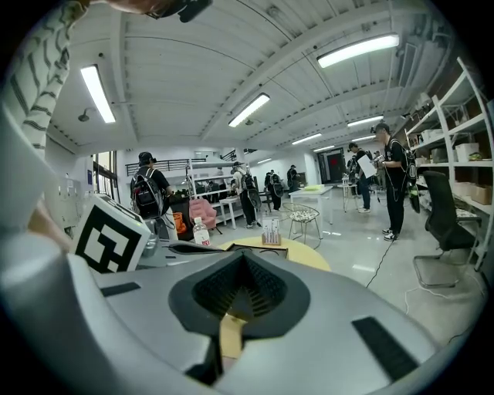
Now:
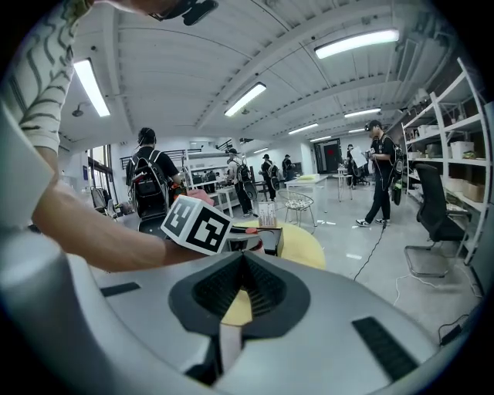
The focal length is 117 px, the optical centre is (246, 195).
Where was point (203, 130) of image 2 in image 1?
[207, 141]
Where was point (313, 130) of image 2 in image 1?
[317, 140]
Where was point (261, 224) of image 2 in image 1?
[264, 241]
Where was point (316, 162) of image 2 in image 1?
[320, 172]
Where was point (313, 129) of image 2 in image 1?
[317, 139]
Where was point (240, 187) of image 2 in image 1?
[244, 195]
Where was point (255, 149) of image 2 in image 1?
[258, 159]
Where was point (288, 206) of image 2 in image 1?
[292, 218]
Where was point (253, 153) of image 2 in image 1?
[257, 164]
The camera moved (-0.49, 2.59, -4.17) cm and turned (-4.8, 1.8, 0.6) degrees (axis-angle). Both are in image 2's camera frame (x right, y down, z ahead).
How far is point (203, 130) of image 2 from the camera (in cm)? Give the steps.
In image 1: (207, 141)
Lens distortion: too large to triangulate
Depth ≈ 344.5 cm
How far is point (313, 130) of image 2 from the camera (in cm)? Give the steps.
In image 1: (317, 140)
Lens distortion: too large to triangulate
Depth ≈ 425.8 cm
